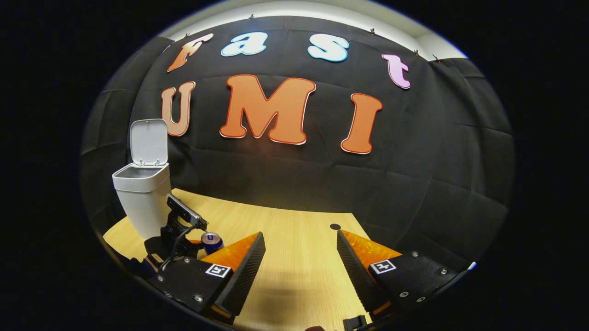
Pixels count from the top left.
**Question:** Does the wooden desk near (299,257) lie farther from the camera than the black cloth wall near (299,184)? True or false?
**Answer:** False.

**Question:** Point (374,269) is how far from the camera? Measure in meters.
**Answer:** 0.060 meters.

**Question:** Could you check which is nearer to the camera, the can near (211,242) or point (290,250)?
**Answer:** The can near (211,242).

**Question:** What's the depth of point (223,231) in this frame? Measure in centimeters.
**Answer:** 45.6 centimeters.

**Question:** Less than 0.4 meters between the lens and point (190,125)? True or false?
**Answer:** False.

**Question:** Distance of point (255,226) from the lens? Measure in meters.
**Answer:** 0.531 meters.

